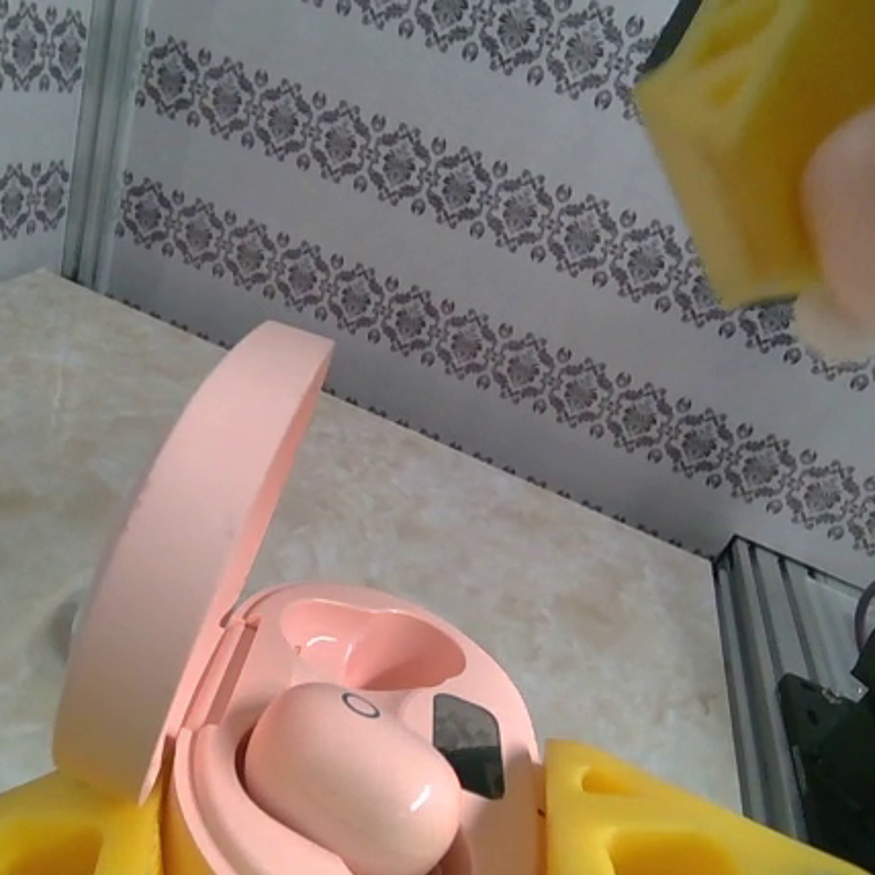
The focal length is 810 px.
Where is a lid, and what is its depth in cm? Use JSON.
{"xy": [174, 567], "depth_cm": 6.5}
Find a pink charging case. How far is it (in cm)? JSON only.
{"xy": [174, 665], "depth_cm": 6.8}
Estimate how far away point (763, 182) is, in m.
0.08
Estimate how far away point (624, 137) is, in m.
0.67
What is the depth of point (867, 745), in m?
0.47
